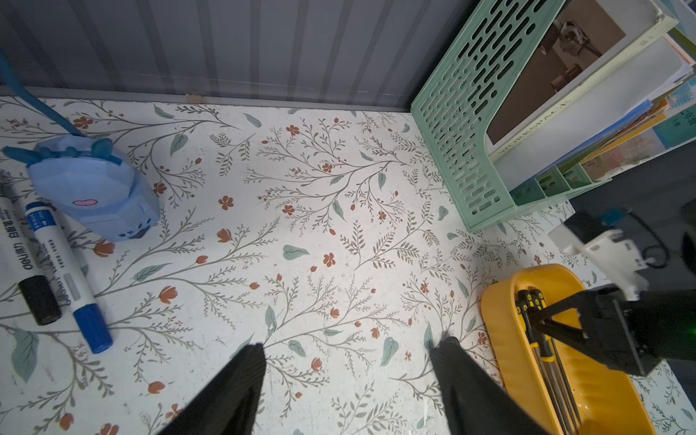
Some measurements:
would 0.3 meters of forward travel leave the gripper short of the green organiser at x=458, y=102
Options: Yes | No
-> Yes
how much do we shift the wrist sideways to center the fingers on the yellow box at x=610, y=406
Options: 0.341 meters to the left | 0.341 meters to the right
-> 0.341 meters to the right
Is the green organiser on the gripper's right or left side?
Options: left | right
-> right
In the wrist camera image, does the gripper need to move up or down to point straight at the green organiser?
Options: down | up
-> up
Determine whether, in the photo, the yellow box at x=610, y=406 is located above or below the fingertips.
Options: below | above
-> below
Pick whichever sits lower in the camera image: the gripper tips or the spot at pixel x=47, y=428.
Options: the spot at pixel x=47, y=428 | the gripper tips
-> the spot at pixel x=47, y=428
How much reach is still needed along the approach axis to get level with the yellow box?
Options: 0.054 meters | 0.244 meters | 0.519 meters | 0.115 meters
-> 0.115 meters
